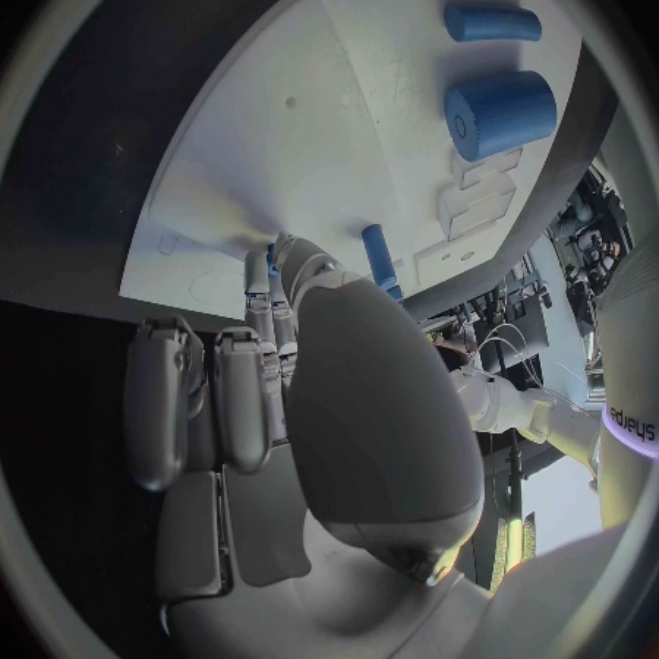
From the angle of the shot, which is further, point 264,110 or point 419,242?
point 419,242

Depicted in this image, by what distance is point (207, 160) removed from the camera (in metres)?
0.064

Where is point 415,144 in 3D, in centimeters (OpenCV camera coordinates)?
(5.2, -8.8, 9.2)

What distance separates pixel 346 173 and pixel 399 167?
41mm

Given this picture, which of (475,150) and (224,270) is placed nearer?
(475,150)

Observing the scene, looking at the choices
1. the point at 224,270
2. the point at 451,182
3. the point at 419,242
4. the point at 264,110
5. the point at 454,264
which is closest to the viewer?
the point at 264,110

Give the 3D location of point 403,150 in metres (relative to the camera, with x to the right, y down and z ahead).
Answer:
(0.045, -0.086, 0.095)

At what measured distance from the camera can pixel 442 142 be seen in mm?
91

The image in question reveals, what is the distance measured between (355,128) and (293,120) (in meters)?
0.029

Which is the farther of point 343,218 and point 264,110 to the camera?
point 343,218

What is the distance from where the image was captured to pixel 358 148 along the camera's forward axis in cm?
8.2

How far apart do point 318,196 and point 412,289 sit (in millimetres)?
260

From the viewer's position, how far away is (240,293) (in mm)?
200

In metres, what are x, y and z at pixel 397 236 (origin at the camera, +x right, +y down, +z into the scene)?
(0.066, -0.072, 0.177)

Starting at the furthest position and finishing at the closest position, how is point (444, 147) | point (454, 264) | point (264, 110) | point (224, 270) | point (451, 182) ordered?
point (454, 264)
point (224, 270)
point (451, 182)
point (444, 147)
point (264, 110)

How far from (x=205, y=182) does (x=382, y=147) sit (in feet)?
0.317

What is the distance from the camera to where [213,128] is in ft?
0.177

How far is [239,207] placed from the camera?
9.3 centimetres

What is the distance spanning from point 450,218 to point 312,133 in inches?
4.88

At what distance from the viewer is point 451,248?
20.5 cm

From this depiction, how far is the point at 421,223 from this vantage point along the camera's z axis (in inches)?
6.52

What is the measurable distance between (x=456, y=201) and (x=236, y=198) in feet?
0.519

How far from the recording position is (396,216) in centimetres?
13.7
